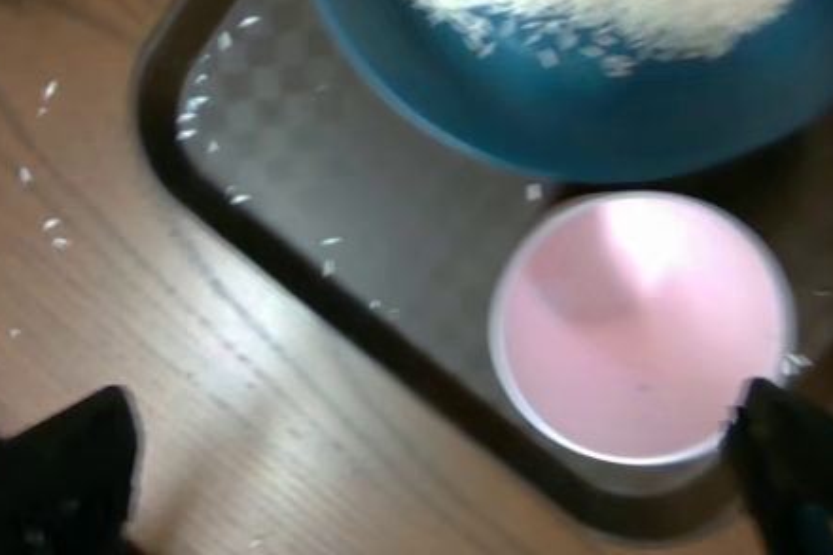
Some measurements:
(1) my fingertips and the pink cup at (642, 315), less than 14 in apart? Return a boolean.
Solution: true
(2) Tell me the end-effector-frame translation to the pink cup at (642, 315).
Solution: Go 8.3 cm right, 6.2 cm down and 12.5 cm forward.
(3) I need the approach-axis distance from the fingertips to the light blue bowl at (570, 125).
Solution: Still 15.2 cm.
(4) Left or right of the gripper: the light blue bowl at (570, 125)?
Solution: Right, as far as I can tell.
